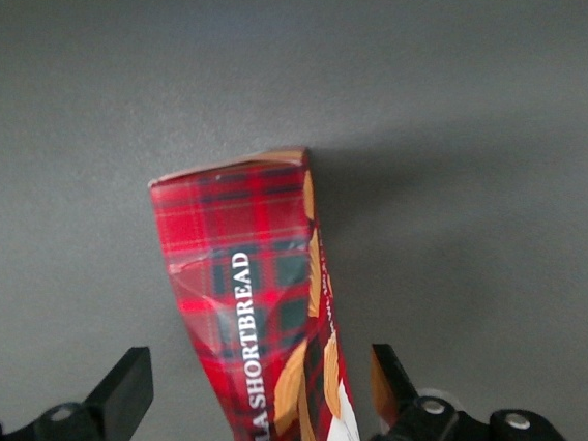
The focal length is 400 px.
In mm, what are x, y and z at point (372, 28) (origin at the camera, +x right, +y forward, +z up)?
(39, 199, 95)

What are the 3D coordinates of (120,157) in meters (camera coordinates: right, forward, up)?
(-0.092, 0.210, 0.033)

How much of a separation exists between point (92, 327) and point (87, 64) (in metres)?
0.14

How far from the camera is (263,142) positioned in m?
0.21

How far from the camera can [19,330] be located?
226 millimetres

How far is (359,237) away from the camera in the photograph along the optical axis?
21.6 cm

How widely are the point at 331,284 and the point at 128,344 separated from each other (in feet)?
0.40

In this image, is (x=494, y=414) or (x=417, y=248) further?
(x=417, y=248)

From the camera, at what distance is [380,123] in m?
0.21

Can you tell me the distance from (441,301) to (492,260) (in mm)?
35

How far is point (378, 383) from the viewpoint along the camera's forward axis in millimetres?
135

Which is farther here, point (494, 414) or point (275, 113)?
point (275, 113)

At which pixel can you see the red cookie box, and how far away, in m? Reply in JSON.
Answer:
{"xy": [265, 331], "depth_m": 0.105}

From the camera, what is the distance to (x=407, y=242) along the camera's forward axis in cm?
21.7

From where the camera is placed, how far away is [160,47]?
0.20 m

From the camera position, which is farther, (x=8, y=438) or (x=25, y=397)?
(x=25, y=397)

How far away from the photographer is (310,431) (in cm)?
12.1

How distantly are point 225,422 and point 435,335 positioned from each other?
0.434 ft
